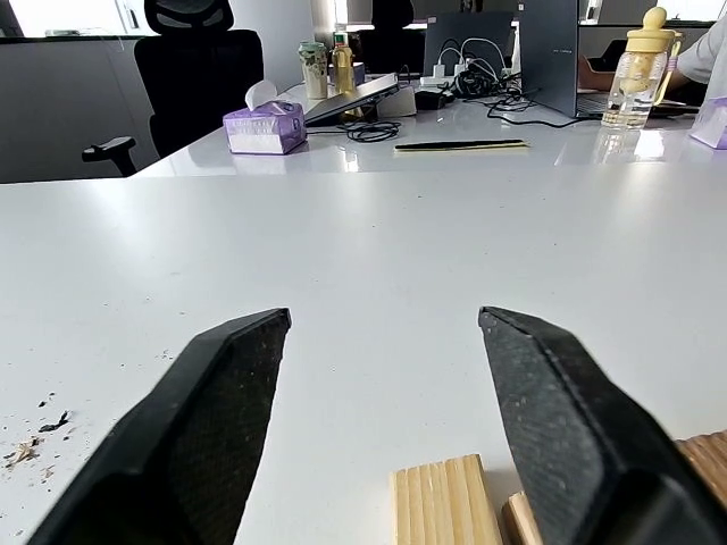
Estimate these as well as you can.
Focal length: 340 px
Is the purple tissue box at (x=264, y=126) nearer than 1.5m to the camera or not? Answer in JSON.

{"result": true}

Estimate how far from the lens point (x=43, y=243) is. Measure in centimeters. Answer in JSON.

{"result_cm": 36.6}

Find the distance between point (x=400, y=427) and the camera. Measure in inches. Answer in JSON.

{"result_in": 7.1}

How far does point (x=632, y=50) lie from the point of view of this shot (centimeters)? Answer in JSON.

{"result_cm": 57.2}

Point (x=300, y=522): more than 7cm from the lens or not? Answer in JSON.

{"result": true}

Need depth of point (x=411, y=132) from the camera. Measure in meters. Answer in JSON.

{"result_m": 0.765}

